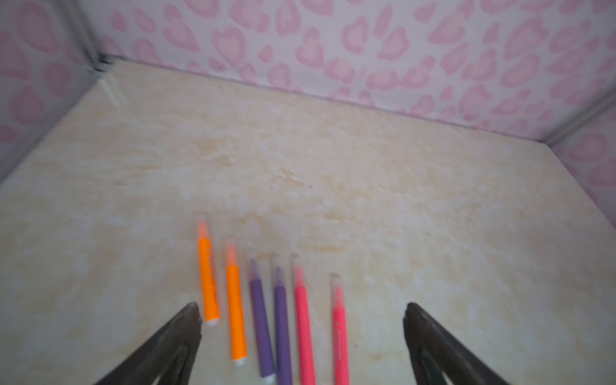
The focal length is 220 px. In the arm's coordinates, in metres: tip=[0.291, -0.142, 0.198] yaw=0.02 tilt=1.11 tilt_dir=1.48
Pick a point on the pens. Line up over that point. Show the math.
Pens: at (260, 320)
Going straight down, the gripper lands at: (267, 340)
Gap right in the image ≈ -0.010 m
Gap up in the image ≈ 0.018 m
Image right, in the arm's axes = (cos(yaw), sin(yaw)) = (cos(0.02), sin(0.02)) = (1.000, 0.020)
Image up, in the arm's axes = (-sin(yaw), cos(yaw)) = (-0.020, 1.000)
Move = gap right * image right + gap up * image up = -0.010 * (1.000, 0.020) + 0.018 * (-0.020, 1.000) = (-0.010, 0.018) m
Goal = tip + move = (0.291, -0.142) + (-0.010, 0.018) = (0.281, -0.124) m
Length of the move = sqrt((-0.010)^2 + 0.018^2) = 0.021 m
Lined up before the move (within 0.02 m)? 0.021 >= 0.02, so no
